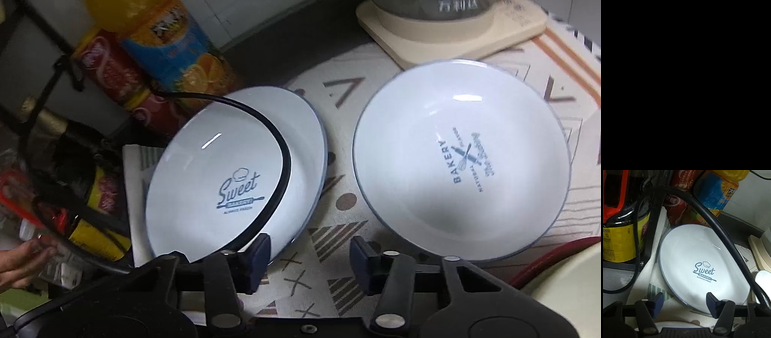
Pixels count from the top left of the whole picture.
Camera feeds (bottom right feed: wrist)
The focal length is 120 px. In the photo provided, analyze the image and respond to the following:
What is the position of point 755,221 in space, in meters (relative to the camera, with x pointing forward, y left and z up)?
(0.408, -0.267, 0.134)

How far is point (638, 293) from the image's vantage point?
0.515 ft

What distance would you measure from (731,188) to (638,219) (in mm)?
193

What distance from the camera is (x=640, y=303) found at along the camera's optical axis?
8.9 centimetres

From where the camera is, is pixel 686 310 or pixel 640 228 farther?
pixel 686 310

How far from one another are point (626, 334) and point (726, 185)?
26.5 cm

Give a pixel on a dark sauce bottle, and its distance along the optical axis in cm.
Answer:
(614,235), 13.0 cm

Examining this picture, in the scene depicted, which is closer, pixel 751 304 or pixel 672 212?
pixel 751 304

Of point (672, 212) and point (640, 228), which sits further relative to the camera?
point (672, 212)

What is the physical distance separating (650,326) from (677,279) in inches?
5.91

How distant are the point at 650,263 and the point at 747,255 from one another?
298mm

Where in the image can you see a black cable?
[721,228]

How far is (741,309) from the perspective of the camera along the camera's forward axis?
0.280ft

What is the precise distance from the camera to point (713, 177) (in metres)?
0.204

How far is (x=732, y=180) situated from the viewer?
19.9 centimetres

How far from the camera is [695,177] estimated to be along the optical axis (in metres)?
0.225

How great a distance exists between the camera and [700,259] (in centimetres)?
26.5

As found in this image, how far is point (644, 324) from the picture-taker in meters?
0.060

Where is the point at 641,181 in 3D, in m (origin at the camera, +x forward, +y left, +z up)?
(0.112, 0.050, 0.082)
